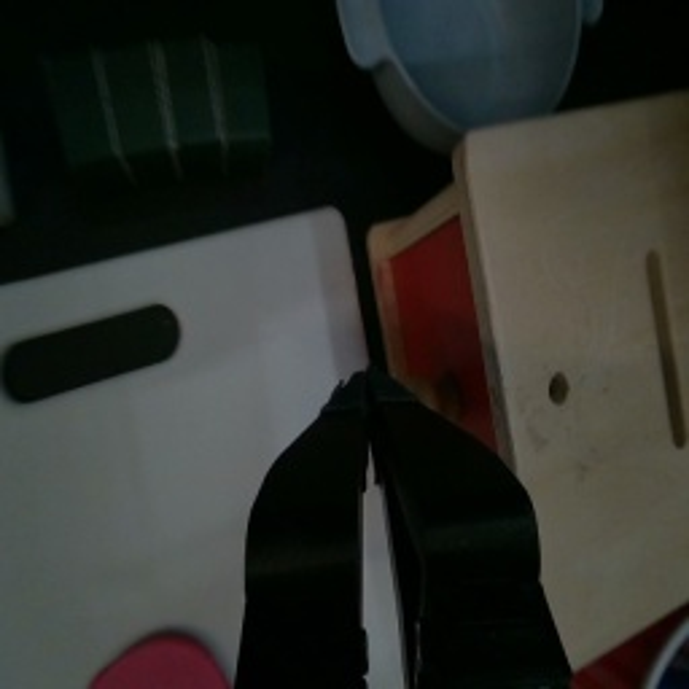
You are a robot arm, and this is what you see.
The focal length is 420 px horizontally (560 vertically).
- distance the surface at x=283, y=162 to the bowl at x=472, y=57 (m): 0.13
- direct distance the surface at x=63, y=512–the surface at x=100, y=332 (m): 0.06
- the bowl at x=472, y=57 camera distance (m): 0.25
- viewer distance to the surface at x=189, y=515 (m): 0.21
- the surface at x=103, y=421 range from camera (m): 0.20
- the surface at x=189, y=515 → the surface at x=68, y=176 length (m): 0.13
